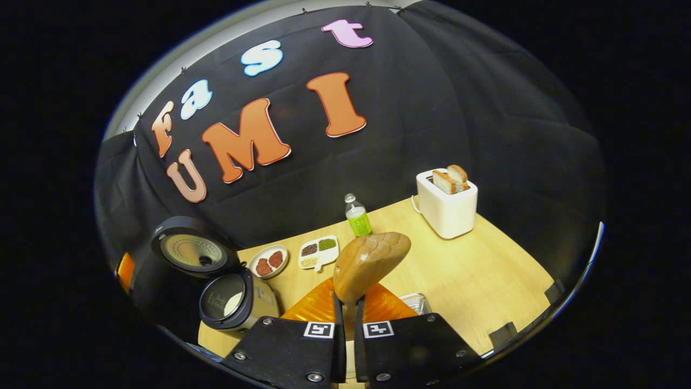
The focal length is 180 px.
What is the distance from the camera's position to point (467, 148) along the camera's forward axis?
65.1 centimetres

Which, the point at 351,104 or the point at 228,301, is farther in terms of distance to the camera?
the point at 351,104

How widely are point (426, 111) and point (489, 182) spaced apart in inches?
18.38

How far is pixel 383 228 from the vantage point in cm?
59.6

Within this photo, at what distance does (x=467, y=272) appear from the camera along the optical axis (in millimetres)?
304

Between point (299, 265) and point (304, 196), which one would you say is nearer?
point (299, 265)

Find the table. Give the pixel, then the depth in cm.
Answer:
[458, 270], 32.0 cm

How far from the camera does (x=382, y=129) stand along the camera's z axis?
0.610m

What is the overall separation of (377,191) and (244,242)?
0.761 metres

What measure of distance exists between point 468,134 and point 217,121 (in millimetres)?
1092

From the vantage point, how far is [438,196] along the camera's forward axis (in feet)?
1.304

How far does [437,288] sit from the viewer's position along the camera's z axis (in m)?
0.305

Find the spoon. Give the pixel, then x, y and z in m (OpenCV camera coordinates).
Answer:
(367, 262), at (0.010, 0.036, 0.080)

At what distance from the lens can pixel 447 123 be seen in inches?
23.52

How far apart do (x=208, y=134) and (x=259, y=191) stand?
1.282 feet

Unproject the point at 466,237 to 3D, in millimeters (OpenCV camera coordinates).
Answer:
(350, 126, 403)

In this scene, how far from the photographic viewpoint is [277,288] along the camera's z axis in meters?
0.463

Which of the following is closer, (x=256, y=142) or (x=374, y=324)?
(x=374, y=324)

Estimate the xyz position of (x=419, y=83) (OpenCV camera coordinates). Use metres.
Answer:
(0.306, -0.547, 0.513)
